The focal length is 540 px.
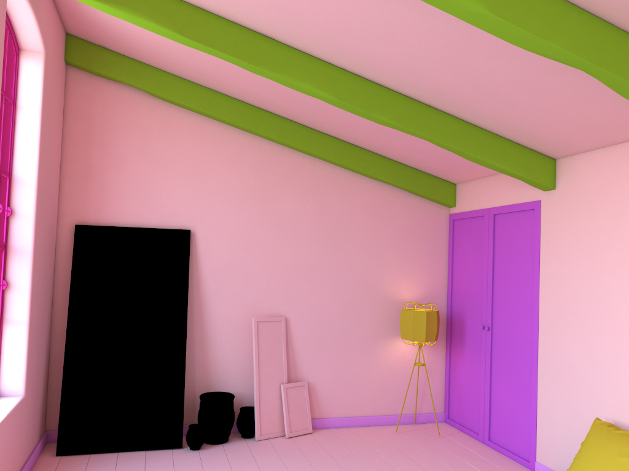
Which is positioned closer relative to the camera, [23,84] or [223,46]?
[223,46]

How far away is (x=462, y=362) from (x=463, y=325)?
44 centimetres

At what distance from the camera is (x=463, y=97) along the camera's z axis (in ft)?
14.3

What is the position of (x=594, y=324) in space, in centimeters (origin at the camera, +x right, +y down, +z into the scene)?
(232, 69, 451)

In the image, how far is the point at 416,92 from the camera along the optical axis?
4512mm

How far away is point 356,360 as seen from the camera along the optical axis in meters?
6.41

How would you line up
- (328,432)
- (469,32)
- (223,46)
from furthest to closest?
(328,432) → (223,46) → (469,32)

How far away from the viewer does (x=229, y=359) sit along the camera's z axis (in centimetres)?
599

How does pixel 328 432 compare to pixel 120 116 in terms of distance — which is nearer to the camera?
pixel 120 116

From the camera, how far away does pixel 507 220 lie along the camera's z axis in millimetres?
5721

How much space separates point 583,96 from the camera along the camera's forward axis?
3.81 meters

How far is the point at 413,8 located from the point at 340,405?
14.7 feet

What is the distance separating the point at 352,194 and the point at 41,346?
3646mm

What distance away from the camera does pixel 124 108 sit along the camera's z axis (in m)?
5.76

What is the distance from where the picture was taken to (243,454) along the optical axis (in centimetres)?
530

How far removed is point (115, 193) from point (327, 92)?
104 inches

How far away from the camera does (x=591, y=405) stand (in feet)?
14.8

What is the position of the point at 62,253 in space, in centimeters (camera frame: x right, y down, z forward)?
(-256, 12, 555)

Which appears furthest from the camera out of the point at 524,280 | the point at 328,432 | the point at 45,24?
the point at 328,432

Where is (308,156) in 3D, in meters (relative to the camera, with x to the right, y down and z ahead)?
(-0.07, -0.99, 6.32)

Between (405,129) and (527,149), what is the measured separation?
3.98 feet

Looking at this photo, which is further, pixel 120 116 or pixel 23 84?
pixel 120 116

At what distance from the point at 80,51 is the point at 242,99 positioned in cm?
168
